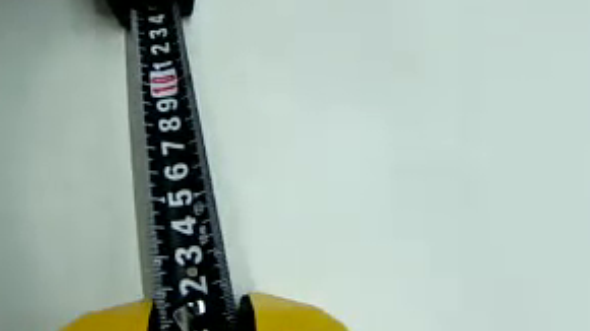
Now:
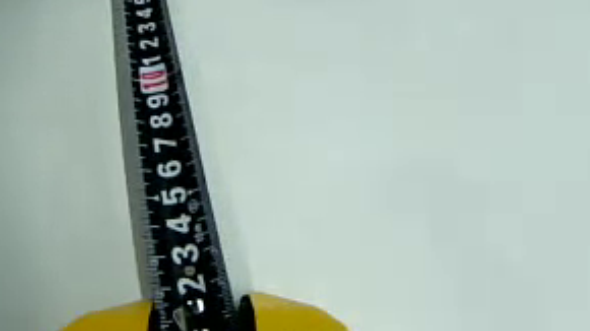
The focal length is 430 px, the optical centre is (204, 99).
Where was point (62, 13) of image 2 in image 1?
[72, 86]
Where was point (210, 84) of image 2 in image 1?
[254, 195]
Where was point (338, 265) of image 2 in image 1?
out of view
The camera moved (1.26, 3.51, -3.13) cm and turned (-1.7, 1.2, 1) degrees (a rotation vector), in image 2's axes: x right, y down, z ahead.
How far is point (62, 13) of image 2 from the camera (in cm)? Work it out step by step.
Same point in image 1: (72, 86)
Lens distortion: too large to triangulate
Depth ≈ 21.3 cm
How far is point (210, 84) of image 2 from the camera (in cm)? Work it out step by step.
Same point in image 1: (254, 195)
Lens distortion: small
Corrected for the turn = (254, 195) rotated by (1.7, -1.2, -1) degrees = (246, 181)
Shift in y = 181 − 84 = 97 px
Pixels from centre = 181 − 99 = 82 px
Depth = (focal length × move down − pixels from centre × move ahead) / shift = (430 × 3.51 − 82 × (-3.13)) / 97 = (1509.3 − (-256.66)) / 97 = 1765.96 / 97 = 18.2 cm
